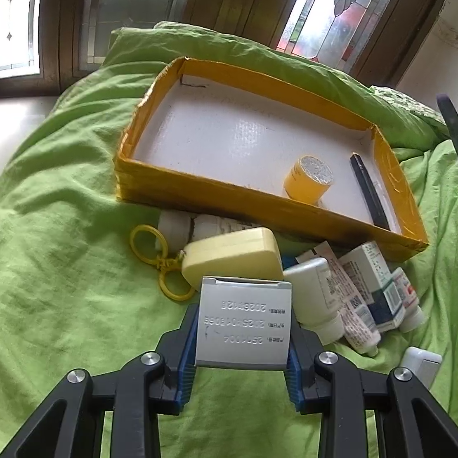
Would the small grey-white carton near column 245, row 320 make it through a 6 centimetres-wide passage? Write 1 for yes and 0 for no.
1
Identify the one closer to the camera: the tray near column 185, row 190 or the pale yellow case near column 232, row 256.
pale yellow case
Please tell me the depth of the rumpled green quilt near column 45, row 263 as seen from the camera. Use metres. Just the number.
0.128
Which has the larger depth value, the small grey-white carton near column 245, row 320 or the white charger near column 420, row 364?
white charger
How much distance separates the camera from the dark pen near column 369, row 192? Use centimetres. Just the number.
27.5
